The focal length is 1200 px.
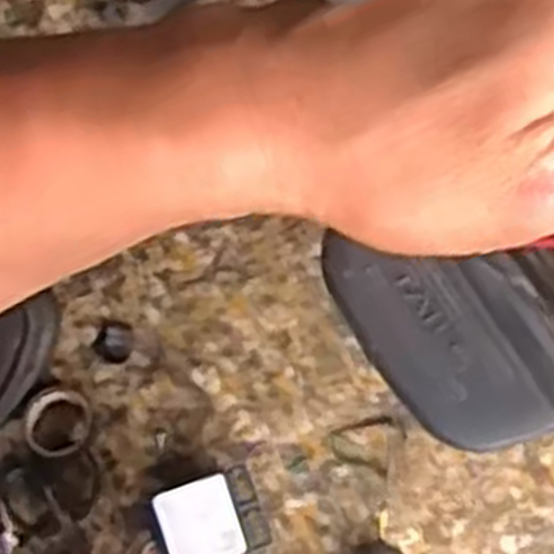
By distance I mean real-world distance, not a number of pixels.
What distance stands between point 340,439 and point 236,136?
549mm

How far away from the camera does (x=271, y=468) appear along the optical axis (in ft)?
2.60

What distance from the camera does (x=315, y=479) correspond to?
79.2cm

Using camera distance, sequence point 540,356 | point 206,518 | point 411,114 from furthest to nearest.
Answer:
point 206,518 → point 540,356 → point 411,114

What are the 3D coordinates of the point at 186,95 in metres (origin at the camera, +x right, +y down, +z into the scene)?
(-0.021, -0.042, 0.272)

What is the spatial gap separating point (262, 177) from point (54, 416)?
549 mm

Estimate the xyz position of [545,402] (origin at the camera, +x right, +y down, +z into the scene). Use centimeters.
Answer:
(14.0, 6.5, 64.2)

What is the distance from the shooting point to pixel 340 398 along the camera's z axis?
31.49 inches

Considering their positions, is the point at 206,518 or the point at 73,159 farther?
the point at 206,518

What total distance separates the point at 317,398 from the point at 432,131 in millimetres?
557

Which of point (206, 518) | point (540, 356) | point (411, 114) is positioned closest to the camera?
point (411, 114)

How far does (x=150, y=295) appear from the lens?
0.81 metres

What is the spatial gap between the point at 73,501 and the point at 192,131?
1.813ft

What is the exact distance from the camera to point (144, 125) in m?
0.27

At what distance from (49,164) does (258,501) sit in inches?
21.24

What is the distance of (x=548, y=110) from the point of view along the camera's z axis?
0.25 m

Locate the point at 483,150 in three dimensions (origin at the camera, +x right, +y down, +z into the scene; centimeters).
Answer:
(4.4, -2.7, 25.3)

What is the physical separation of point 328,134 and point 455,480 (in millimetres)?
568

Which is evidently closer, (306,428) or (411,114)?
(411,114)

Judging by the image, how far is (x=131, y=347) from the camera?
0.80m

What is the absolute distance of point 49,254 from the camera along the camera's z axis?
29.9 cm

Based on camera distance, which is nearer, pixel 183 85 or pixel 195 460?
pixel 183 85

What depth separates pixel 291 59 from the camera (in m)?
0.27
